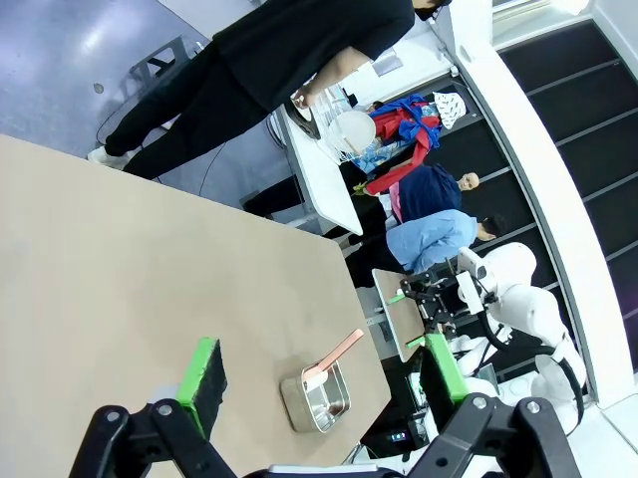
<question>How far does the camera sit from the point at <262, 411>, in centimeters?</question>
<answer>54.9 centimeters</answer>
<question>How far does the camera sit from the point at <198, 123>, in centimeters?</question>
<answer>114.0 centimeters</answer>
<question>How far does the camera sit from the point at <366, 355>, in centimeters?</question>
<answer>109.4 centimeters</answer>
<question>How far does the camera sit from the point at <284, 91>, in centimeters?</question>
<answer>109.6 centimeters</answer>
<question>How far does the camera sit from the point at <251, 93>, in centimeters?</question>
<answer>106.2 centimeters</answer>
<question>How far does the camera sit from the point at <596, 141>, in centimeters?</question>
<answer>241.2 centimeters</answer>
